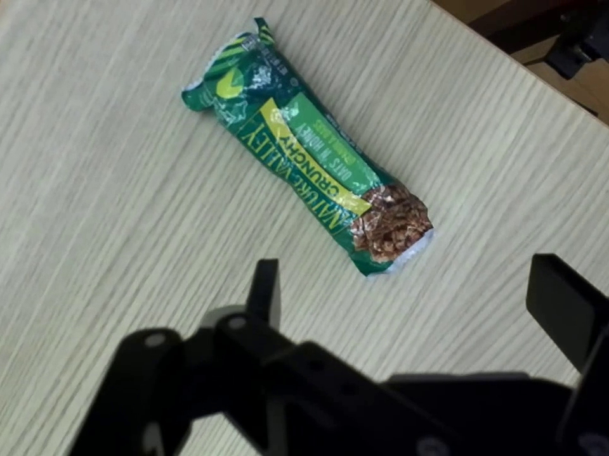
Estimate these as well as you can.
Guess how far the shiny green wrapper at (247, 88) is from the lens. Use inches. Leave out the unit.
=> 7.9
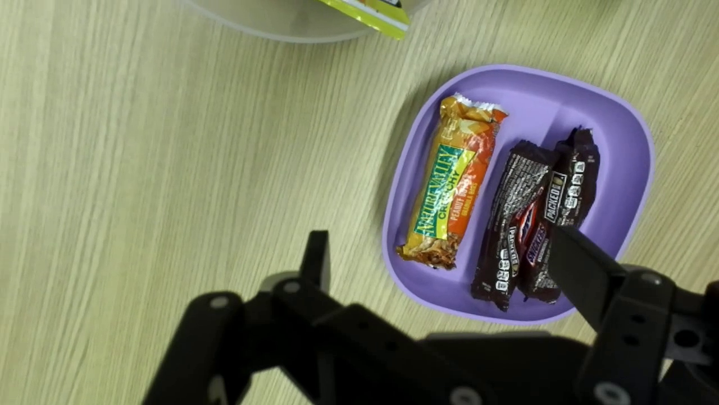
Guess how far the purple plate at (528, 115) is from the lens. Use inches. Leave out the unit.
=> 11.9
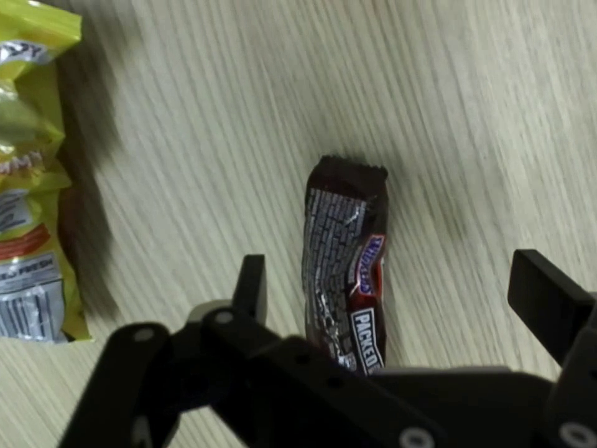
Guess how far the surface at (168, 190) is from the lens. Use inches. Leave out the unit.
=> 7.9
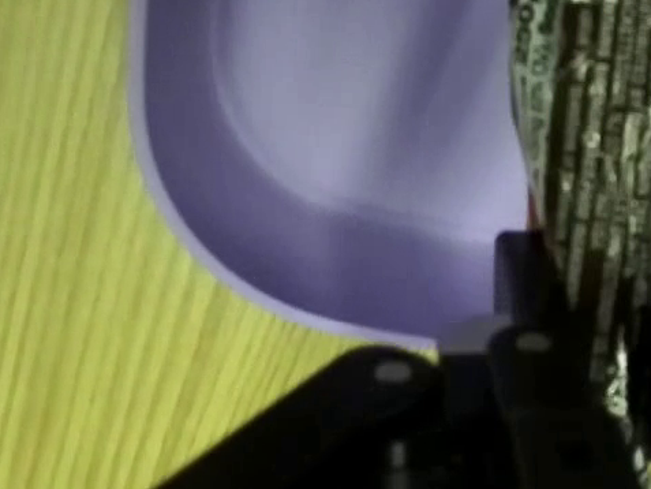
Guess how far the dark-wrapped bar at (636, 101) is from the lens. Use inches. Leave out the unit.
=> 5.0
